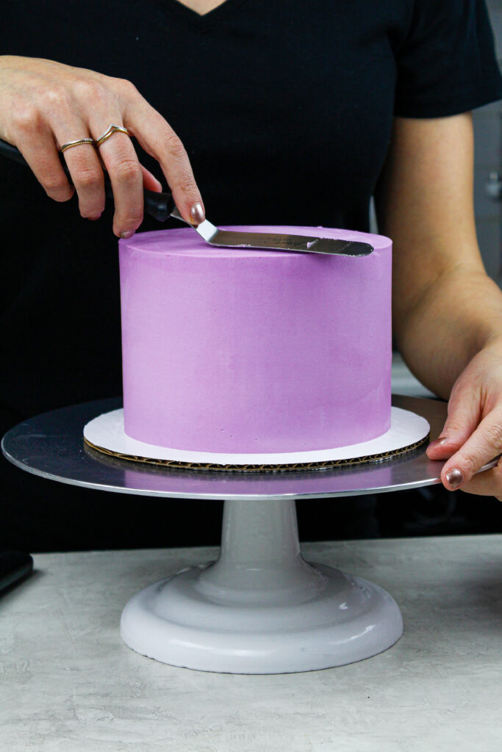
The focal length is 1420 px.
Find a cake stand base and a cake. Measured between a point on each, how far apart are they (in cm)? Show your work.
Cake stand base: pixel (260, 606), depth: about 86.2 cm
Cake: pixel (254, 344), depth: about 82.6 cm
Offset in the image plane: about 15.9 cm
Depth offset = 86.2 - 82.6 = 3.6 cm
Straight-line distance = sqrt(offset in the image plane^2 + depth offset^2) = sqrt(15.9^2 + 3.6^2) = 16.3 cm
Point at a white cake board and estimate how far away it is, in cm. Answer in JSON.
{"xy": [339, 455], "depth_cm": 83.1}
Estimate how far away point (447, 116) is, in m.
1.131
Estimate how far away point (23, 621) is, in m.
0.909
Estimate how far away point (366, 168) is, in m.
1.093
